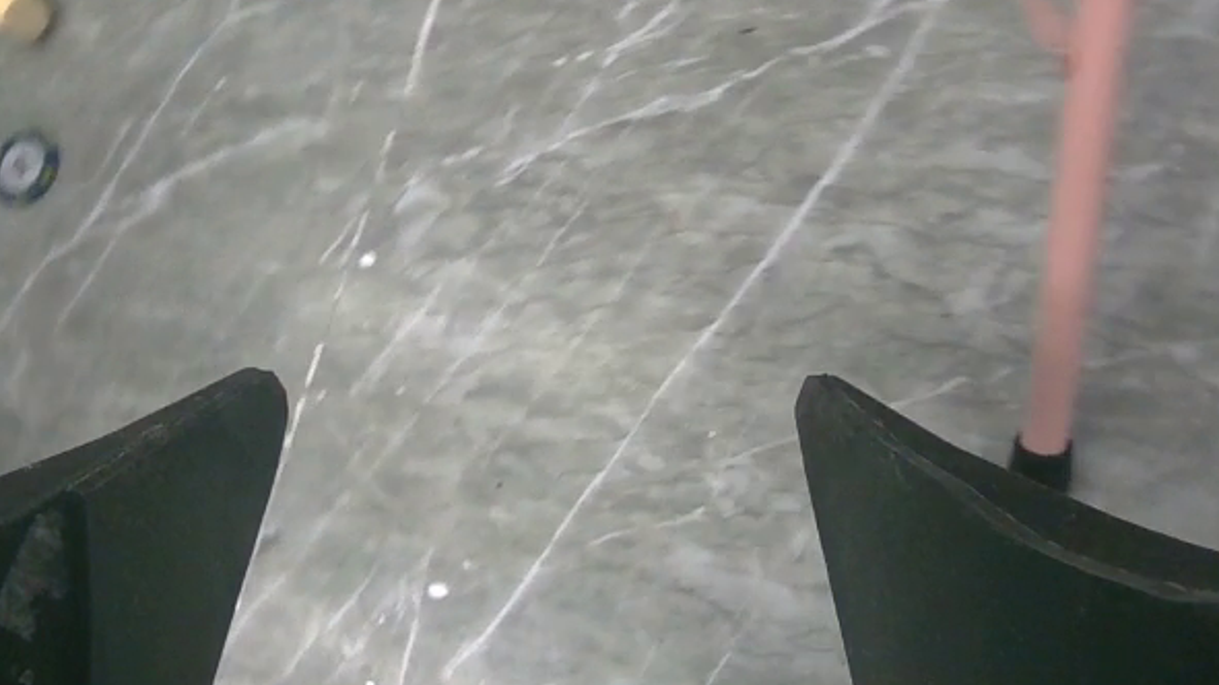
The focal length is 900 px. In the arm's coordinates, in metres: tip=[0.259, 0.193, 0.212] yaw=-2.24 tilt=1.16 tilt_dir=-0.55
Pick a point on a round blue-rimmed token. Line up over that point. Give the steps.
Round blue-rimmed token: at (27, 159)
Spot straight below the gripper: (706, 467)
Offset right in the image ~ -0.339 m
Offset up in the image ~ 0.159 m
Image right, in the arm's axes = (cos(yaw), sin(yaw)) = (cos(-2.24), sin(-2.24)) = (-0.620, -0.784)
Image up, in the arm's axes = (-sin(yaw), cos(yaw)) = (0.784, -0.620)
Move = offset right * image right + offset up * image up = -0.339 * (-0.620, -0.784) + 0.159 * (0.784, -0.620) = (0.335, 0.167) m
Goal = tip + move = (0.259, 0.193) + (0.335, 0.167) = (0.594, 0.360) m
Length of the move = sqrt(0.335**2 + 0.167**2) = 0.374 m
Lined up to begin with (within 0.02 m)? 0.374 >= 0.02, so no
